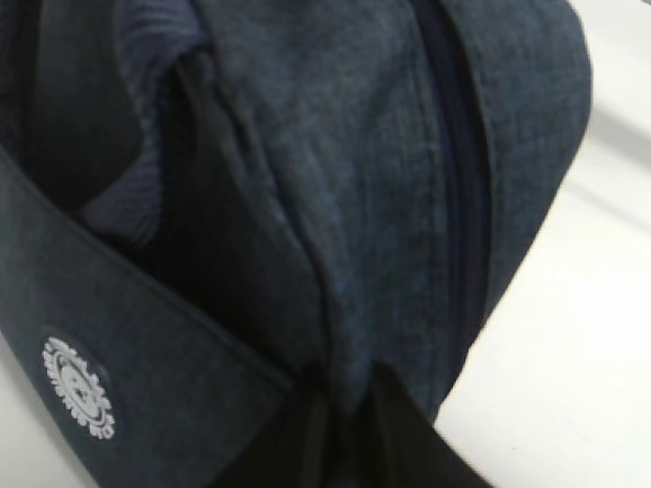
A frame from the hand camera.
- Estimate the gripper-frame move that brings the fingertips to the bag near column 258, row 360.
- 1.8 centimetres to the left, then 1.5 centimetres up, then 0.5 centimetres back
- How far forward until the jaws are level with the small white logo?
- 3.7 centimetres
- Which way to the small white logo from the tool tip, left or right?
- Left
